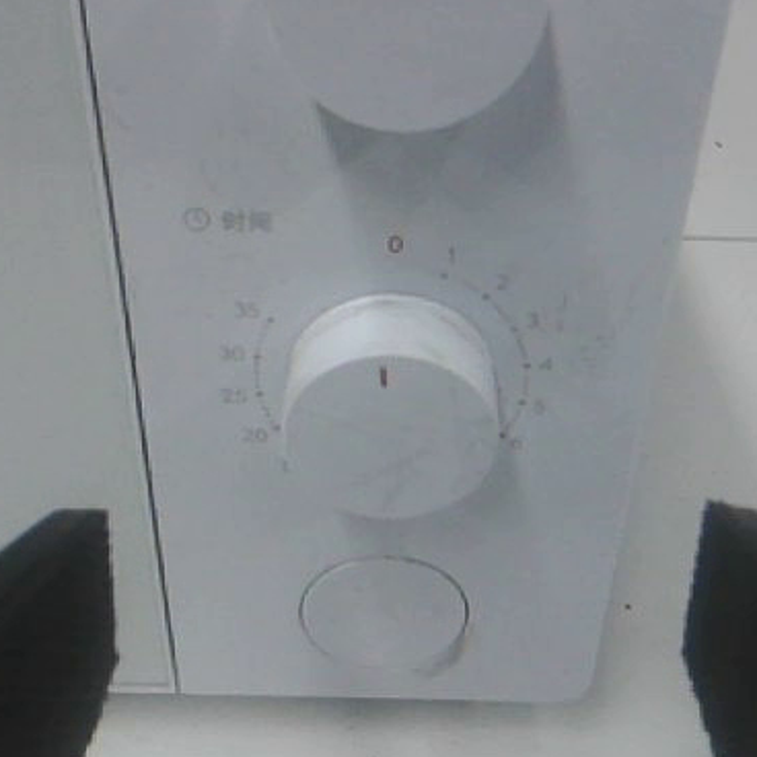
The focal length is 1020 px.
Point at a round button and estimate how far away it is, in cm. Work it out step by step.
Position in the image: (381, 611)
Endpoints: (299, 615), (467, 615)
Size in the image = 467 - 299 = 168 px
Real size ≈ 3.7 cm
Depth = focal length * real size / size in the image = 1020 * 3.7 / 168 = 22.5 cm
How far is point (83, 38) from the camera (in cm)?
15.7
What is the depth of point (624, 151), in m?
0.165
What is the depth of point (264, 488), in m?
0.205
